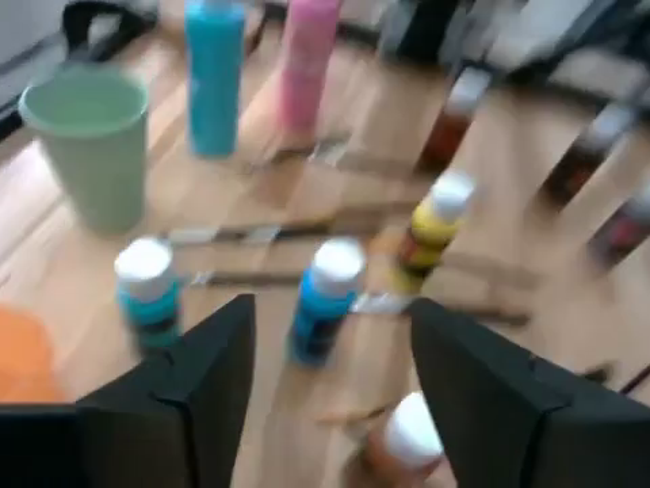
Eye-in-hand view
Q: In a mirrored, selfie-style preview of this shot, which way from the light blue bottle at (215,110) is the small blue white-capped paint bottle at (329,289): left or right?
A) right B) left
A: B
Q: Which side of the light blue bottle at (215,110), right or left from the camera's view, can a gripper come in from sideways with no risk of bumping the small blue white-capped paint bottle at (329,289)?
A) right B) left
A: B
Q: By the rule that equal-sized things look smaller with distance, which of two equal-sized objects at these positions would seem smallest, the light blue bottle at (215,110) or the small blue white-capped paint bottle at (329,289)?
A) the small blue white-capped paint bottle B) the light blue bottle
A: B
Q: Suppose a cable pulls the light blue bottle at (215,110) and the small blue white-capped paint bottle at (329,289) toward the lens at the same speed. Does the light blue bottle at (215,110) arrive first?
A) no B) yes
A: A
